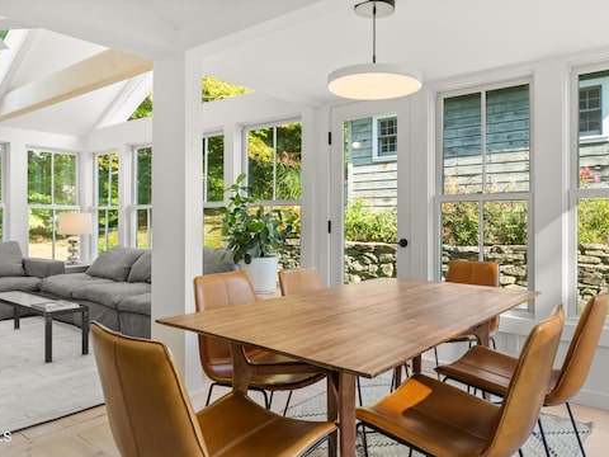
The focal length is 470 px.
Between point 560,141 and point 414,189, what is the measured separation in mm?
1139

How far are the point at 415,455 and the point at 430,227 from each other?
1.89 metres

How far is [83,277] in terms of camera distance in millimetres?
5699

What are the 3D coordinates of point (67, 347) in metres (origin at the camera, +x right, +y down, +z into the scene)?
(-2.10, 1.06, 4.32)

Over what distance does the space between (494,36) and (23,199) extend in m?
6.36

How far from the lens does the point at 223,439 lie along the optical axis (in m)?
1.47

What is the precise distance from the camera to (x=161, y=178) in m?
3.33

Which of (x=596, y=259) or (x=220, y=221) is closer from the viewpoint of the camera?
(x=596, y=259)

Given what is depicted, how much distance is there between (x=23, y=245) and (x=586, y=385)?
6.89m

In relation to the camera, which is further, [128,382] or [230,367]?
[230,367]

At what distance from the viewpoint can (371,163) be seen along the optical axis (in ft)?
13.4

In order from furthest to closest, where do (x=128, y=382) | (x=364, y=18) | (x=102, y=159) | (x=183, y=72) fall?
1. (x=102, y=159)
2. (x=183, y=72)
3. (x=364, y=18)
4. (x=128, y=382)

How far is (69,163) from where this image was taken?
24.1ft

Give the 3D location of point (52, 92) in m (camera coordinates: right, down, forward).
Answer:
(-2.72, -1.48, 5.29)

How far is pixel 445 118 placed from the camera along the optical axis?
3715 millimetres

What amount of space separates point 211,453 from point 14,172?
649cm

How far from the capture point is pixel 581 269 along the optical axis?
10.2ft

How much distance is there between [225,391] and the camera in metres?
3.28

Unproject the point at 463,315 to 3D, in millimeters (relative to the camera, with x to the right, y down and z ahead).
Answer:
(652, 355, 1875)

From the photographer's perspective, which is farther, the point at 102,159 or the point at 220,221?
the point at 102,159

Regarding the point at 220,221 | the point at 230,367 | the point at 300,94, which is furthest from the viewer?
the point at 220,221

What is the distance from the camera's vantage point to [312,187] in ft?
14.6

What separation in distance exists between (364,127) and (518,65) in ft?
4.46
